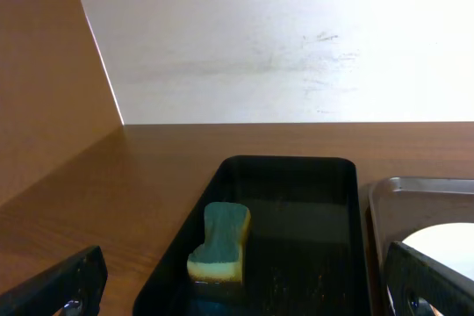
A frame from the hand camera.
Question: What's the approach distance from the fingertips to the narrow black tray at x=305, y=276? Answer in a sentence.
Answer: For the fingertips to be even with the narrow black tray at x=305, y=276, the arm must advance 13.3cm.

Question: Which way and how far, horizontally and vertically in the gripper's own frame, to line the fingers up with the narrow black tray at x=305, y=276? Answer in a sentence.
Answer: To center the narrow black tray at x=305, y=276 on the tool axis, the gripper moves 5.9cm right and 15.9cm down.

